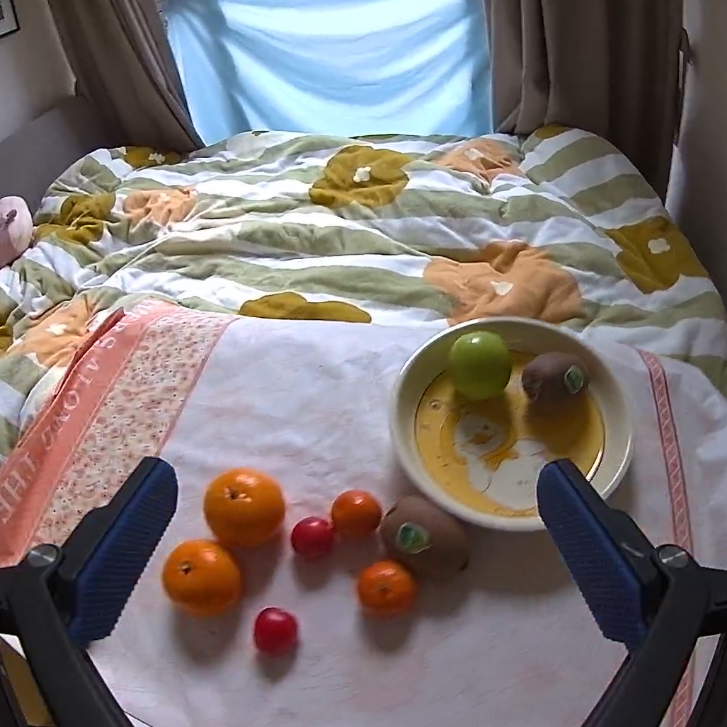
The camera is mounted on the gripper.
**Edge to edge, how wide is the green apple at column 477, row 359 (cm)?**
5.0 centimeters.

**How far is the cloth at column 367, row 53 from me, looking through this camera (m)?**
1.257 meters.

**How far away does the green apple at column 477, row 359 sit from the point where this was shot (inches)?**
13.2 inches.

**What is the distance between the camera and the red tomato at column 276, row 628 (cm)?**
23.3 centimeters.

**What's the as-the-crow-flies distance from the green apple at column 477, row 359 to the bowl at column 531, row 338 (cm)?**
7.8 centimeters.

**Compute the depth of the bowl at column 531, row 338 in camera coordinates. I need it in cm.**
37.6 centimeters.

